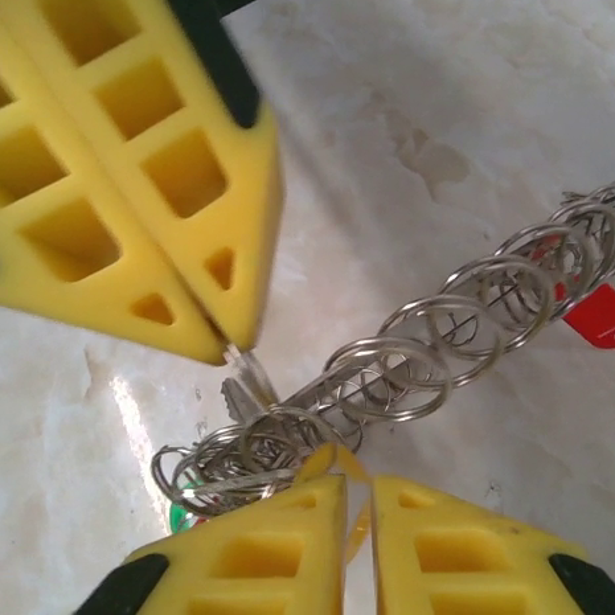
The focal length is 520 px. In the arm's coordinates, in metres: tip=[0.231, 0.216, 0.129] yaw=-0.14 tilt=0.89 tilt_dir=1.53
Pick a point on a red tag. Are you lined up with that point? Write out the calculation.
Red tag: pixel (602, 318)
Spot straight below the gripper: (397, 524)
Offset right in the picture ≈ 0.085 m
Offset up in the picture ≈ 0.075 m
Picture right, in the arm's axes = (cos(yaw), sin(yaw)) = (cos(-0.14), sin(-0.14)) = (0.990, -0.140)
Picture up, in the arm's axes = (-sin(yaw), cos(yaw)) = (0.140, 0.990)
Move = offset right × picture right + offset up × picture up = 0.085 × (0.990, -0.140) + 0.075 × (0.140, 0.990) = (0.095, 0.062) m
Goal = tip + move = (0.231, 0.216) + (0.095, 0.062) = (0.326, 0.278) m
Distance to move = √(0.095² + 0.062²) = 0.113 m
Lined up (within 0.02 m)? 0.113 ≥ 0.02, so no
